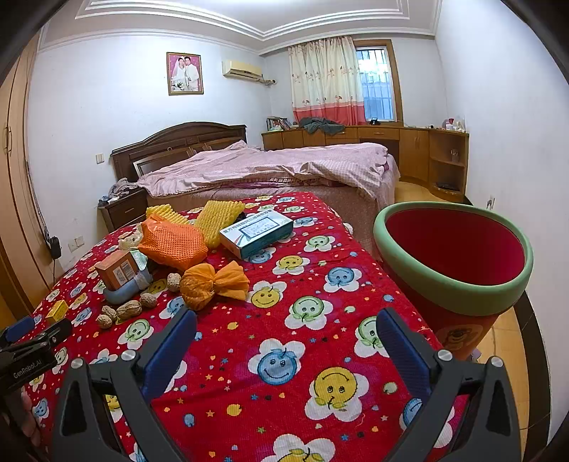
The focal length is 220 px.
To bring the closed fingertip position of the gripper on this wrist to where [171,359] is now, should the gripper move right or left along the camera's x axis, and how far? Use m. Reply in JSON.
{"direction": "left", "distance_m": 0.050}

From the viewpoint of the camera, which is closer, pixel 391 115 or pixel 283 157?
pixel 283 157

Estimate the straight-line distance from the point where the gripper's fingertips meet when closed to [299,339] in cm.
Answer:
3.6

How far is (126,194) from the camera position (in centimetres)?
150.1

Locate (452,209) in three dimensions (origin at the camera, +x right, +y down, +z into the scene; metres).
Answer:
(0.298, -0.066, 0.300)

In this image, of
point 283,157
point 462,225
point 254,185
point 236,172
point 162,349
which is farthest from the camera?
point 283,157

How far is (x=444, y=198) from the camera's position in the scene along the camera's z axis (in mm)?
1960

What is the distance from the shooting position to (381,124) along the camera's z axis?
274.6 cm

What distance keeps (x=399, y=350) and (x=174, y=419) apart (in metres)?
0.135

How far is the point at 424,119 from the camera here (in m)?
2.351

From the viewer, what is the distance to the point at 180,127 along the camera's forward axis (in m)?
2.079

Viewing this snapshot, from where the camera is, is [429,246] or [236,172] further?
[236,172]

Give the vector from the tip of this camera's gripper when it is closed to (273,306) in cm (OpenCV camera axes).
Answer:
(-1.1, 1.4, 5.2)

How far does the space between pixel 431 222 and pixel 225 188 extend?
3.638 feet

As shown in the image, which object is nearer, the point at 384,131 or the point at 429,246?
the point at 429,246

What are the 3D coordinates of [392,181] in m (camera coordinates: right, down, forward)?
(0.724, -0.443, 1.300)

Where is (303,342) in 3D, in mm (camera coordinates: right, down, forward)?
(13, 67, 144)

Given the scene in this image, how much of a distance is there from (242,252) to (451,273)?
380 mm

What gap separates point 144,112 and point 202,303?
257.5 cm

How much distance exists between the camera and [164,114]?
1.893 meters

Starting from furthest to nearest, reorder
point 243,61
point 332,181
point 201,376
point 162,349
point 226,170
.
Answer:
point 243,61
point 226,170
point 332,181
point 201,376
point 162,349

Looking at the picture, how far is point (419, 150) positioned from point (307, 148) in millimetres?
1509

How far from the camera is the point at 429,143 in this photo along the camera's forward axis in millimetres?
2060

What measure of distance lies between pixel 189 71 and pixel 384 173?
107.19 inches

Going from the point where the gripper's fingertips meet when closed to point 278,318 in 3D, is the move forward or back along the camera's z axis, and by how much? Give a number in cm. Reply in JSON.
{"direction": "forward", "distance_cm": 3.9}

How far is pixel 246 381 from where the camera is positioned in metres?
0.120

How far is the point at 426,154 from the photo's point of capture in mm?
2194
